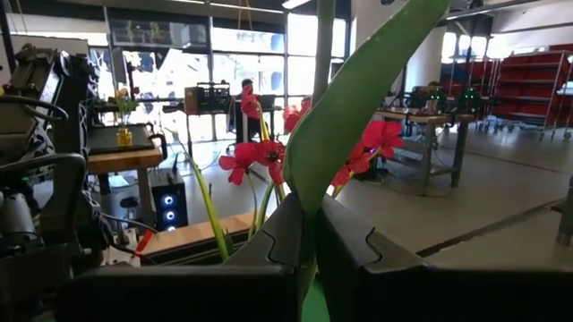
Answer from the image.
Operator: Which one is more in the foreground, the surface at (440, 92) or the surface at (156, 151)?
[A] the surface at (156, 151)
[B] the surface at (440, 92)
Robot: A
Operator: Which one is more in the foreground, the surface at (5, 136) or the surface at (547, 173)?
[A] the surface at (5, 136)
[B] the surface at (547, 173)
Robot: A
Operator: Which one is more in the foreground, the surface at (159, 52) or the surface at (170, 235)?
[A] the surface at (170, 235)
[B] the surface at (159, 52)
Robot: A
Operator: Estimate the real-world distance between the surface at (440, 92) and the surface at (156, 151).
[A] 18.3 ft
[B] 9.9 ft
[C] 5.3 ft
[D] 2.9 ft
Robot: B
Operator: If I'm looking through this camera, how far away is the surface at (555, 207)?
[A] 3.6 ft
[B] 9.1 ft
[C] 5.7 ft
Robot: B
